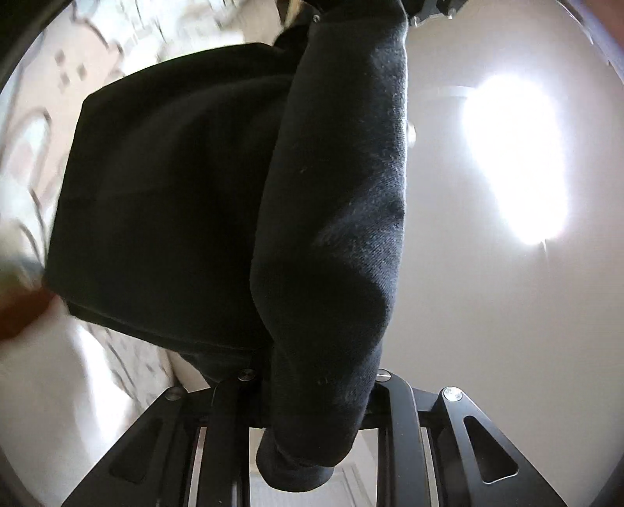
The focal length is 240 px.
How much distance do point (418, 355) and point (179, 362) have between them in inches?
40.01

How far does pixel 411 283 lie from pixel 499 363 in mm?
476

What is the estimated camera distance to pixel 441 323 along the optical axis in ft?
2.519

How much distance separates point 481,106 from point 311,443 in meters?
1.033

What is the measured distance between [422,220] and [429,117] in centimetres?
44.1

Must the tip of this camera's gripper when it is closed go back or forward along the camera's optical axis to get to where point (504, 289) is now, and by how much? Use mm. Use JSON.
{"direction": "forward", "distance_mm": 492}

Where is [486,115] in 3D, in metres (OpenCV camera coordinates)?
(0.638, -0.554, 0.574)

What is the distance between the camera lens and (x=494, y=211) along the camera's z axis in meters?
0.634

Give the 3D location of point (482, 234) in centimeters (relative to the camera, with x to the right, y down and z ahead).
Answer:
(58.4, -11.1, 66.9)

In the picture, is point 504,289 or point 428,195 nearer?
point 504,289

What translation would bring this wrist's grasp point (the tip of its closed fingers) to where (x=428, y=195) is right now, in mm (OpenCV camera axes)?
(432, -300, 667)

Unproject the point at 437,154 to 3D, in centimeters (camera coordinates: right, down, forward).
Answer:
(48.0, -42.7, 75.7)

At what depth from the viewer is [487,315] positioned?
65.9cm

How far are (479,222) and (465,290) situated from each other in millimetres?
241

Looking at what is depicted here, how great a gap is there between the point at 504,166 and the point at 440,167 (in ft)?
0.849

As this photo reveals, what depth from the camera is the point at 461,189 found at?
709 millimetres

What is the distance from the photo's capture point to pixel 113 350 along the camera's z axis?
46.5 cm

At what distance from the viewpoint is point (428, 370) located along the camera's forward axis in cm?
79.1

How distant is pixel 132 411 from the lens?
0.484m

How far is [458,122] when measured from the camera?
67.4cm

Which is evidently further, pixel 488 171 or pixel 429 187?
pixel 429 187

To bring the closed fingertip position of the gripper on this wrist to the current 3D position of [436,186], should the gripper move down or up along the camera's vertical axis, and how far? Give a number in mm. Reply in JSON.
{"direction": "up", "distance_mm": 332}

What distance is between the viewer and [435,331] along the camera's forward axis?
78.3 centimetres

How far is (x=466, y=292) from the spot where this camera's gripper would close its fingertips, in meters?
0.793
